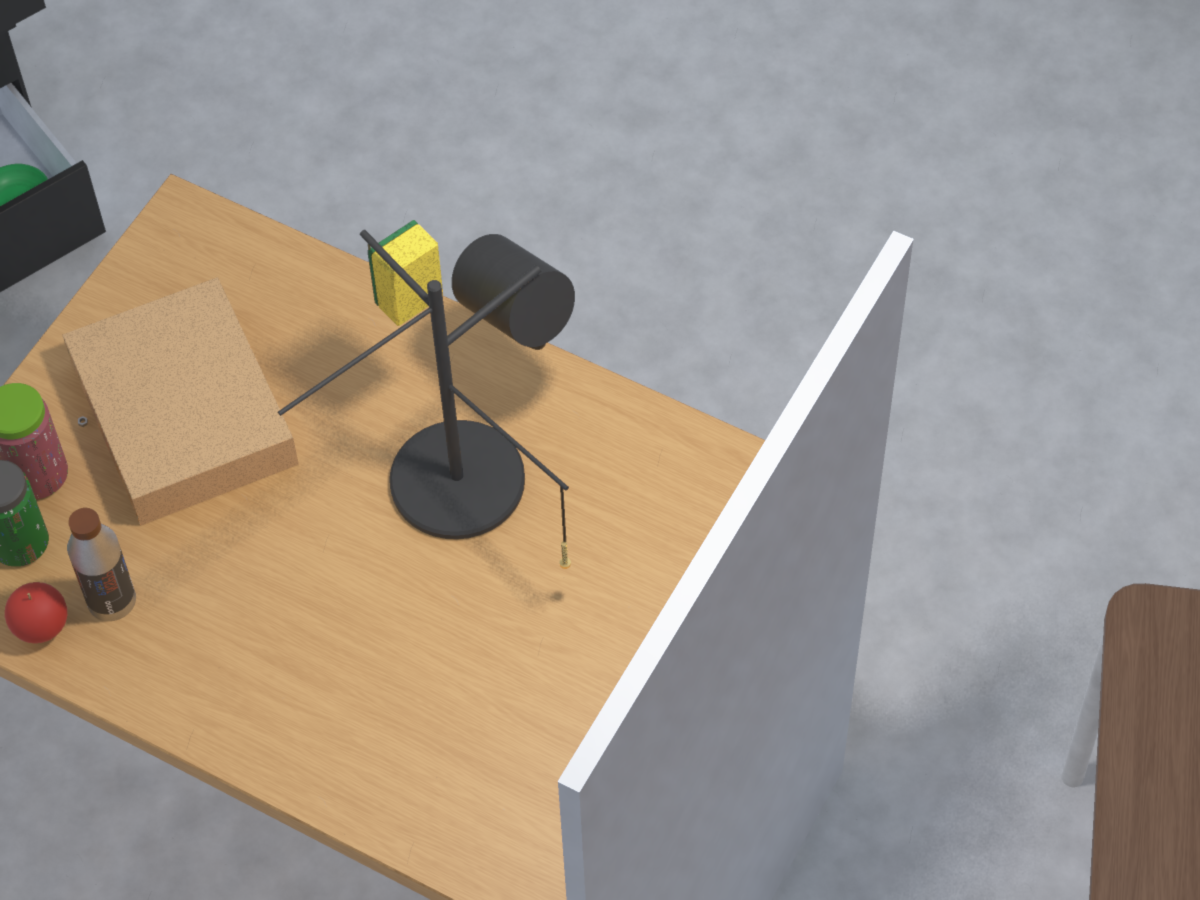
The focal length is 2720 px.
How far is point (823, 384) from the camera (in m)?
2.401
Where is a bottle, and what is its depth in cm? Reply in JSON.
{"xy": [99, 566], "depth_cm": 268.1}
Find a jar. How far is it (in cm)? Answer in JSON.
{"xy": [31, 439], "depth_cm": 275.7}
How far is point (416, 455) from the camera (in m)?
2.856
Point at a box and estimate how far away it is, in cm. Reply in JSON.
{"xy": [180, 400], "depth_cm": 285.0}
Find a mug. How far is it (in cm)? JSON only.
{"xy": [525, 306], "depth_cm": 268.5}
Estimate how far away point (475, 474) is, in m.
2.842
